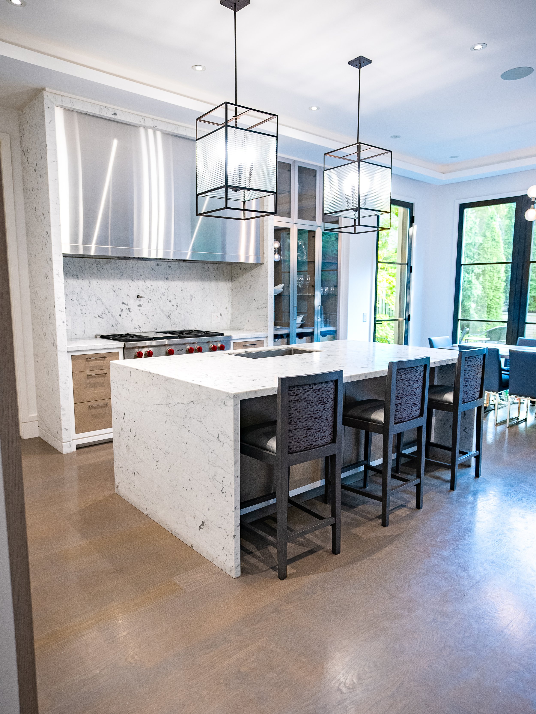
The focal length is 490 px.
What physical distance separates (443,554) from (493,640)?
2.00 feet

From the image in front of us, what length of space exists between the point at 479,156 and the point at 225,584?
625 centimetres

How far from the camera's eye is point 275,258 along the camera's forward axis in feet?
17.7

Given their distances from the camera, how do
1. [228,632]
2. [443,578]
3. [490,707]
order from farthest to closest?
[443,578]
[228,632]
[490,707]

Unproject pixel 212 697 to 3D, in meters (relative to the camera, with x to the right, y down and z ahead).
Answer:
(-0.18, 1.10, 1.57)

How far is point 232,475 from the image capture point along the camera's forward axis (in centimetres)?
218

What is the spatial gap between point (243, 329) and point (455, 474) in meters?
3.00

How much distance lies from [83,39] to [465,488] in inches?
157

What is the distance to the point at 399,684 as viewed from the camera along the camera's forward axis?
5.32ft

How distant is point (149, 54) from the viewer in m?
3.51

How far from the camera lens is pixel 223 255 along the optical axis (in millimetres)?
4973

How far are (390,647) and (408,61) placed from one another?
3784mm

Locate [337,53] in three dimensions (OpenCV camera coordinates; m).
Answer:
(0.50, -2.19, 3.53)

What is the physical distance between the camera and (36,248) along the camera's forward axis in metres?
4.09

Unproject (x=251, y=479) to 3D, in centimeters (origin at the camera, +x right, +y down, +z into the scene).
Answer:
(-9, 69, 273)

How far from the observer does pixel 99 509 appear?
295 cm

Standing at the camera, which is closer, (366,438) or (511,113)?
(366,438)

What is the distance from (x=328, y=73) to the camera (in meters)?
3.82

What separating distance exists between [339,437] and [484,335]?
5.27 metres

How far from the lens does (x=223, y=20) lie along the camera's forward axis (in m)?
3.05

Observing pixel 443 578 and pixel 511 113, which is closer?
pixel 443 578

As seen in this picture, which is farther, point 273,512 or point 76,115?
point 76,115

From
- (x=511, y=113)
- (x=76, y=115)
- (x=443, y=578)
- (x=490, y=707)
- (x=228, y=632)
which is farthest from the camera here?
(x=511, y=113)
